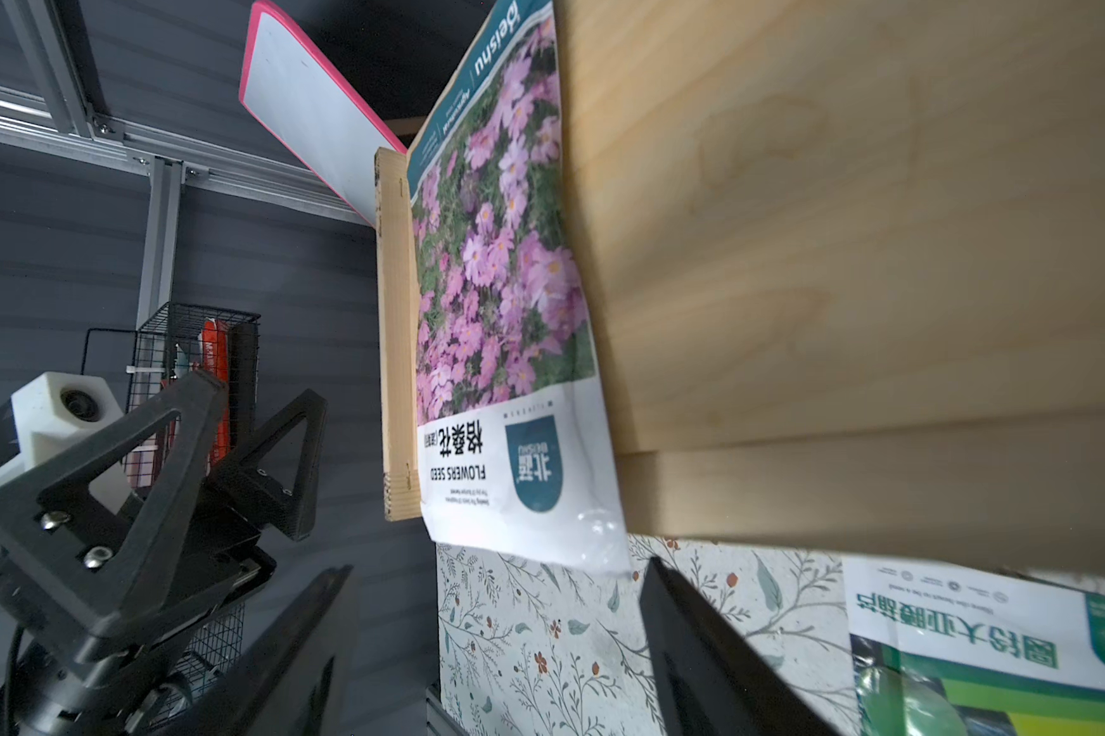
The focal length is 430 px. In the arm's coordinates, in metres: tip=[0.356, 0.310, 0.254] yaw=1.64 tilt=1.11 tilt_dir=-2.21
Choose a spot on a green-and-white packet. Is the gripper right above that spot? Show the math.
Green-and-white packet: pixel (979, 640)
Where the gripper would land: (506, 592)
Gap right in the picture: about 0.025 m
Gap up in the picture: about -0.055 m
Picture right, in the arm's axes = (cos(yaw), sin(yaw)) = (cos(1.64), sin(1.64)) = (-0.069, 0.998)
Picture up, in the arm's axes = (-sin(yaw), cos(yaw)) = (-0.998, -0.069)
Move = gap right * picture right + gap up * picture up = 0.025 * (-0.069, 0.998) + (-0.055) * (-0.998, -0.069) = (0.053, 0.029) m
Target = tip + move = (0.356, 0.310) + (0.053, 0.029) = (0.409, 0.339) m
Length of the move = sqrt(0.053^2 + 0.029^2) = 0.060 m
Lined up (within 0.02 m)? 0.060 >= 0.02, so no
